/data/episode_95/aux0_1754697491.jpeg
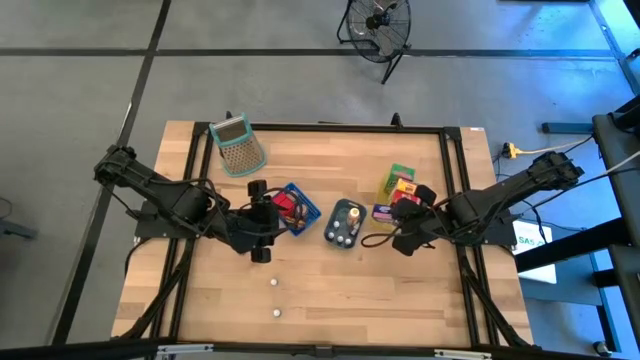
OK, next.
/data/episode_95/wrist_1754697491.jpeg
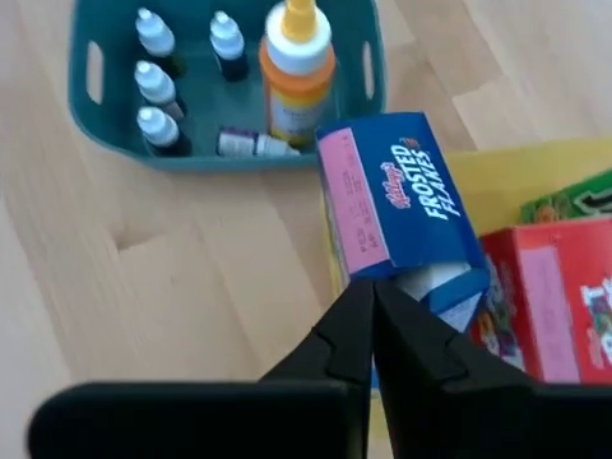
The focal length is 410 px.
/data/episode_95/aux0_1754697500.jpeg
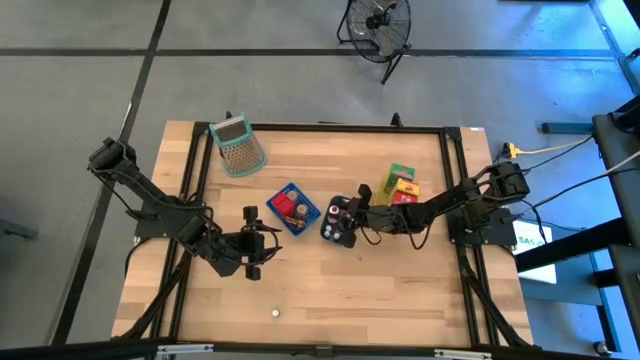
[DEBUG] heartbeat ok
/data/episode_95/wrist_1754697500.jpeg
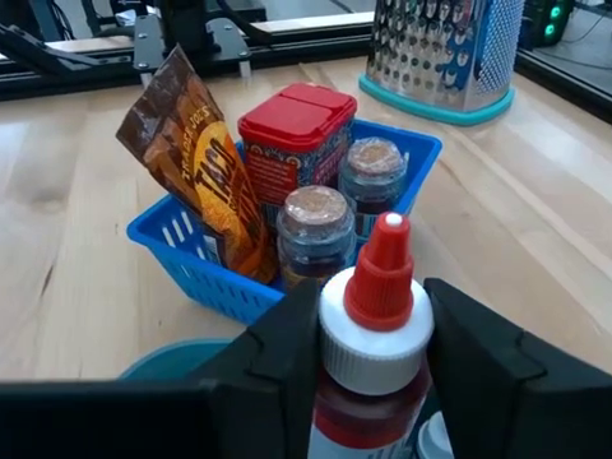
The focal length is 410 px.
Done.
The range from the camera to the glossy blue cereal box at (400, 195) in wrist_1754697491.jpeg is 0.121 m.
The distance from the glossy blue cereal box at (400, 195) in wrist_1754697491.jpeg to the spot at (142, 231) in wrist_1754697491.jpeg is 0.181 m.
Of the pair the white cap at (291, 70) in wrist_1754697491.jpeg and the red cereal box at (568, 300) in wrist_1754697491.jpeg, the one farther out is the white cap.
